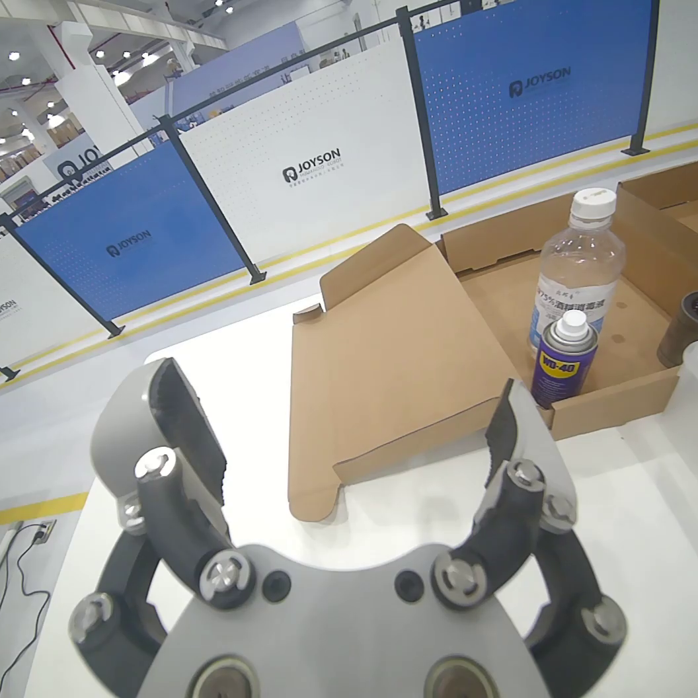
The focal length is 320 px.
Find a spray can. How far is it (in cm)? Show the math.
Position in the image: (568, 342)
Endpoints: (537, 350), (589, 368)
Size in pixels = √((589 − 537)² + (368 − 350)²) = 55 px
Actual size ≈ 4.4 cm
Depth = focal length × actual size ÷ size in pixels = 320 × 4.4 ÷ 55 = 25.6 cm
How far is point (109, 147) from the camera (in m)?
2.571
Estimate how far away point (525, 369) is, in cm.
36.1
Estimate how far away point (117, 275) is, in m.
2.505
